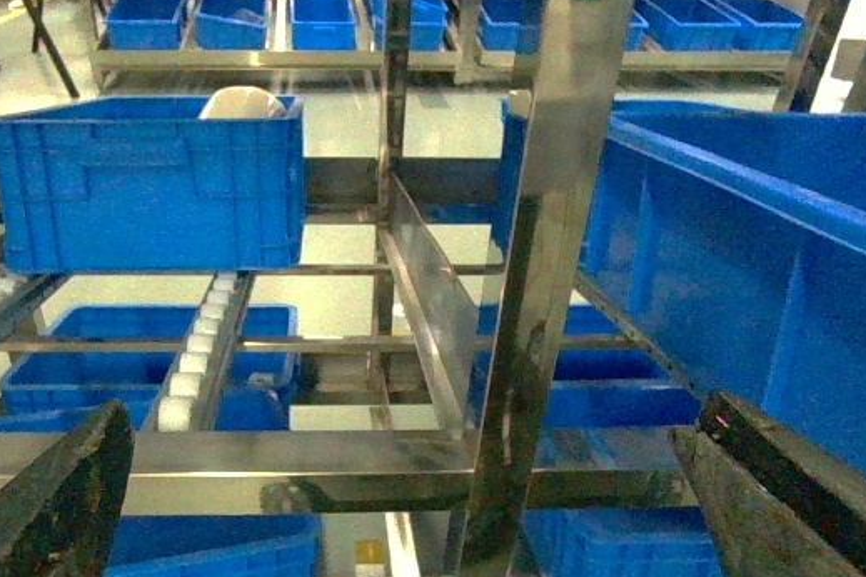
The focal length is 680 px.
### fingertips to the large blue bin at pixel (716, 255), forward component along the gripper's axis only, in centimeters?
roughly 33.5 centimeters

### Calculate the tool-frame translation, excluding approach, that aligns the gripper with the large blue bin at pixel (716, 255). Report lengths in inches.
9.5 inches right and 6.2 inches down

